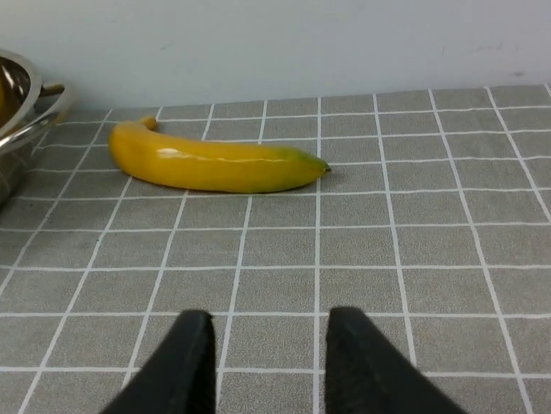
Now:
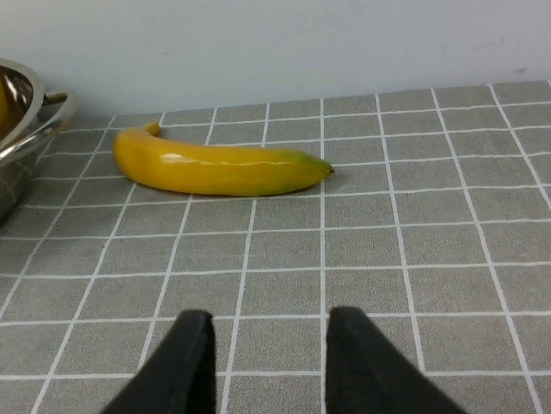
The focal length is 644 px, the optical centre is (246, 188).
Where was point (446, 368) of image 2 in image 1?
[438, 368]
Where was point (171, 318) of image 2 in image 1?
[165, 313]
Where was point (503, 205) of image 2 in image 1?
[498, 208]
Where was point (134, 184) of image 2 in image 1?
[130, 178]
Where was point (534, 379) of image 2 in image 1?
[526, 381]
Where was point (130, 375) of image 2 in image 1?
[123, 369]
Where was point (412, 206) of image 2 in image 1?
[407, 206]
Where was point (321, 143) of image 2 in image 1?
[318, 142]
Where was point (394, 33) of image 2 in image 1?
[393, 34]
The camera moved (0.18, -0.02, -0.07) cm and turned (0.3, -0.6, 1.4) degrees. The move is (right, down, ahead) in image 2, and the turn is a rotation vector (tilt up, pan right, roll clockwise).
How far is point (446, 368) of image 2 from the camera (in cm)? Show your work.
Match in image 1: (438, 368)
Lens distortion: small
Without the rotation = (438, 368) rotated by (-0.3, 0.6, -1.4) degrees = (450, 367)
Shift in x = 450 - 446 = 4 px, too small to triangulate
Estimated depth ~ 32.2 cm
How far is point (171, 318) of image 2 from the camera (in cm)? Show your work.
Match in image 1: (165, 313)
Lens distortion: small
Without the rotation = (165, 313) rotated by (-0.3, 0.6, -1.4) degrees = (175, 318)
Shift in x = 175 - 171 = 4 px, too small to triangulate
Estimated depth ~ 37.6 cm
